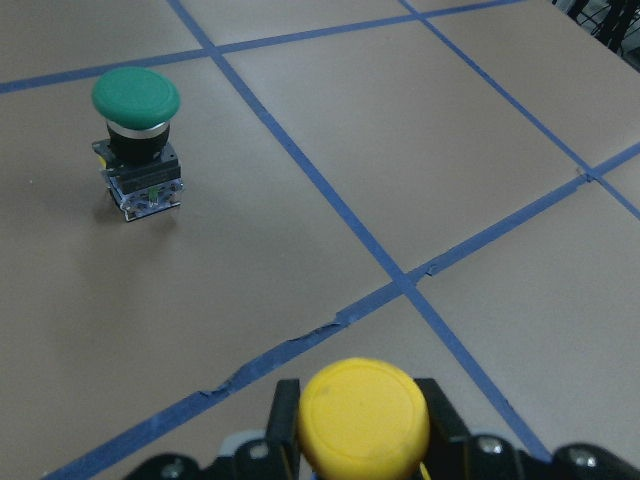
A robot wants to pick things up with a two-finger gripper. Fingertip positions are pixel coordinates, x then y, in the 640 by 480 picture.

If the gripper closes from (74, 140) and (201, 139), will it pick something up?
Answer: Yes

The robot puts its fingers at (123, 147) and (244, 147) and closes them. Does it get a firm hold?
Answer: No

